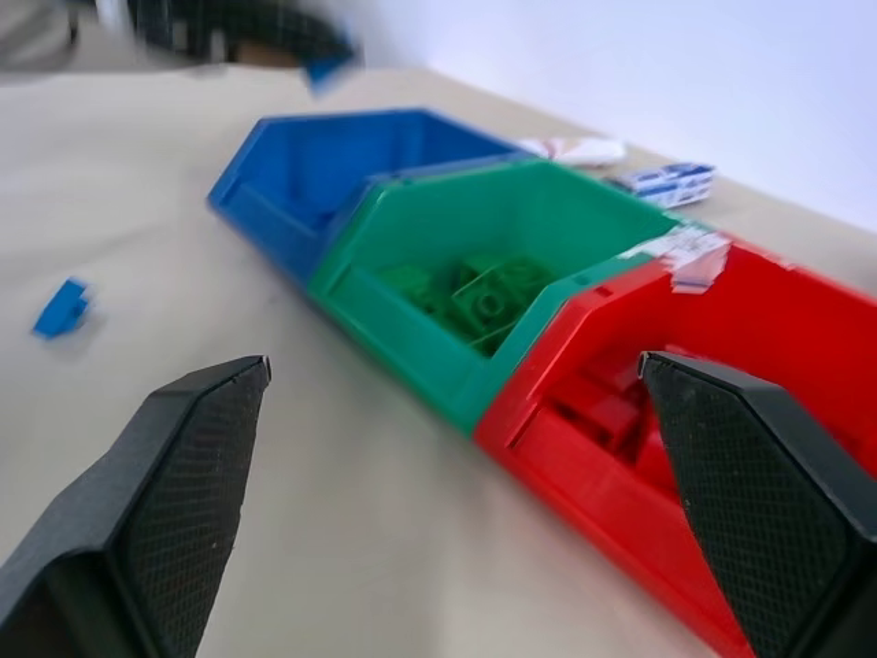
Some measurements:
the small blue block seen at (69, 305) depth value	25.5 centimeters.
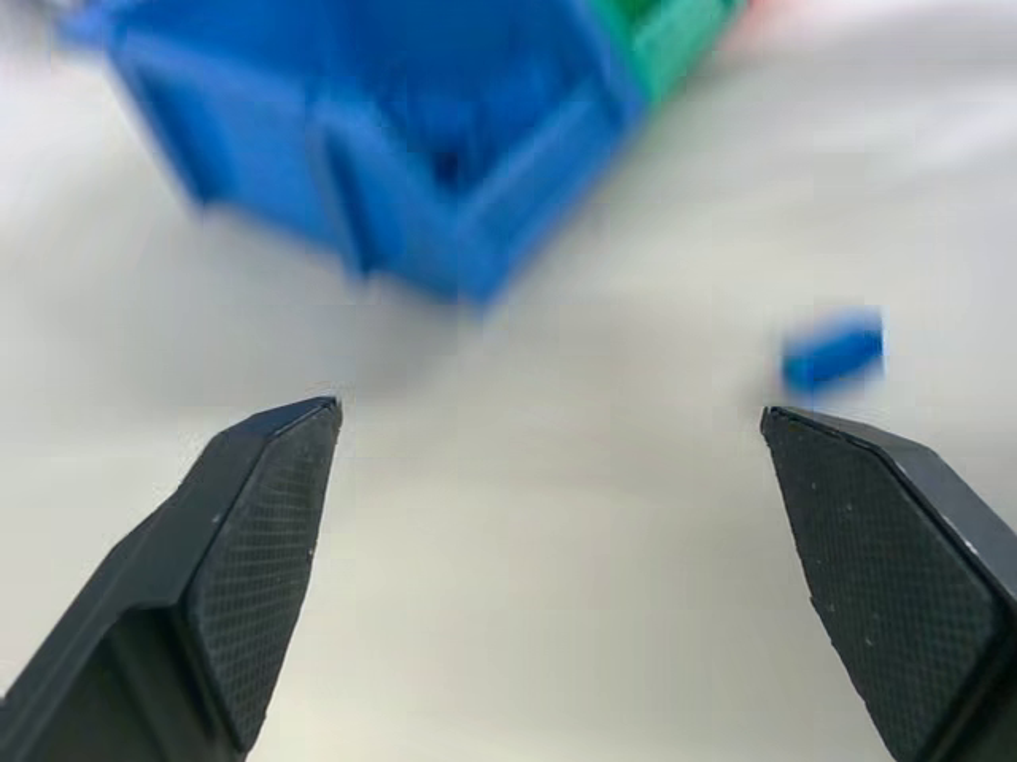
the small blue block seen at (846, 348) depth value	18.6 centimeters.
